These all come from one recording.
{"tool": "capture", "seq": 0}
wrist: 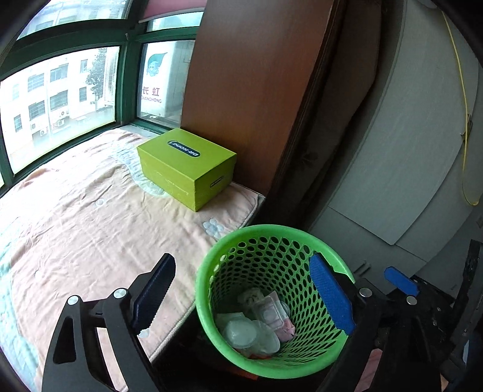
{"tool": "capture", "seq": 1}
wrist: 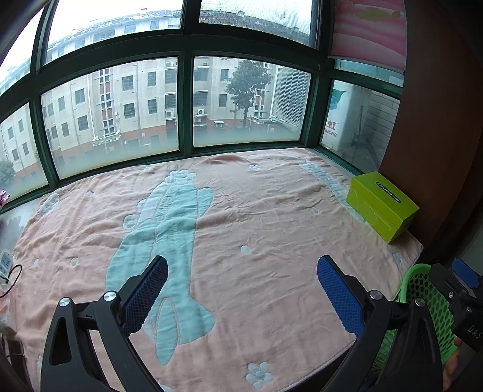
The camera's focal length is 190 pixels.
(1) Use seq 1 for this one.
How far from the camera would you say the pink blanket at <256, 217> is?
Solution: It's about 44.3cm away.
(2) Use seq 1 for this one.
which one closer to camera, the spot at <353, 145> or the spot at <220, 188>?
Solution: The spot at <220, 188> is in front.
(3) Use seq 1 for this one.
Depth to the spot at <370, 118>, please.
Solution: It's about 95.1cm away.
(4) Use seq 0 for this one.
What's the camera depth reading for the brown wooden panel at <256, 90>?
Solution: Roughly 34.5cm from the viewpoint.
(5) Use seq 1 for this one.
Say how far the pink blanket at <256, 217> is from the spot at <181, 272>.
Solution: About 21.8cm.
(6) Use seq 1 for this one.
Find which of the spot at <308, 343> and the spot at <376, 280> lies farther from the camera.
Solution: The spot at <376, 280> is the more distant one.
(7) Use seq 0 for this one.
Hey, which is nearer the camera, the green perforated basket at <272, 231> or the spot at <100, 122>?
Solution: The green perforated basket at <272, 231> is nearer.
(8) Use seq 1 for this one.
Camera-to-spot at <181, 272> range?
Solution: The depth is 31.0cm.
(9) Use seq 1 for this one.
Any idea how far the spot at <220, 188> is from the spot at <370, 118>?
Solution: Roughly 118.5cm.
